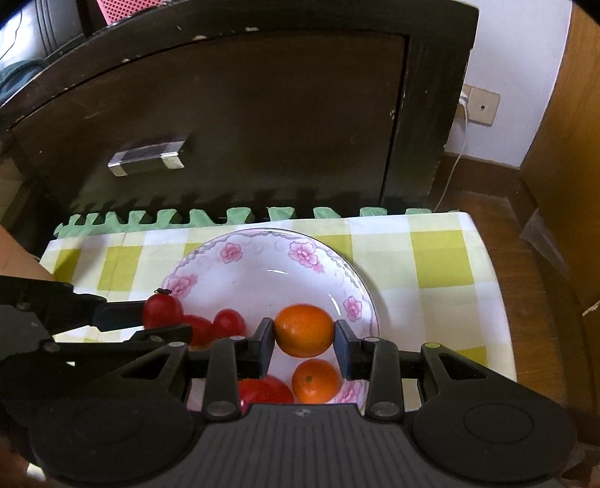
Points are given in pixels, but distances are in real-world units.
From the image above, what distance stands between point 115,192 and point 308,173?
0.240 meters

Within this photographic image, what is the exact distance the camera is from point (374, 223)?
10.33 inches

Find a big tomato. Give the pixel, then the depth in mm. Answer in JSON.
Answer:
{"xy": [266, 390], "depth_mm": 162}

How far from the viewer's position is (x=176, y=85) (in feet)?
0.576

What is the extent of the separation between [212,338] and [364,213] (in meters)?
0.183

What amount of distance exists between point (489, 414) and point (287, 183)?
0.817 ft

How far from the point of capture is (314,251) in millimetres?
225

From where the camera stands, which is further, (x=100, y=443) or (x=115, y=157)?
(x=115, y=157)

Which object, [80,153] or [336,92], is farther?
[80,153]

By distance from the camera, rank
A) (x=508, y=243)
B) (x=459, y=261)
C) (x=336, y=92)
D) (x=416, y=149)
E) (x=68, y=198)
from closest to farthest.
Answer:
(x=336, y=92), (x=416, y=149), (x=459, y=261), (x=68, y=198), (x=508, y=243)

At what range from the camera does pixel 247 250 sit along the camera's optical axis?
0.790 ft

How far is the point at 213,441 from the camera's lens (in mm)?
45

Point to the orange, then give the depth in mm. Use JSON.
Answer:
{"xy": [304, 330], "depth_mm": 135}

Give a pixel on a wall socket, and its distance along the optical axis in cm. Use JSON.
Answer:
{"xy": [478, 106], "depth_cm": 48.7}

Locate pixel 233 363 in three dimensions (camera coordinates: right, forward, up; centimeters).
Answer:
(-2.1, 8.1, -3.1)

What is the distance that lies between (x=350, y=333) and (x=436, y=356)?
1.86 inches

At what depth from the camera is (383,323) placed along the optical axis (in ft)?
0.724

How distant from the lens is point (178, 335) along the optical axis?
0.160 meters

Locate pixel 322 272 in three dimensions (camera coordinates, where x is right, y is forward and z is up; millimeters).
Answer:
(16, 226, -9)

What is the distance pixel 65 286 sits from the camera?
0.427 feet
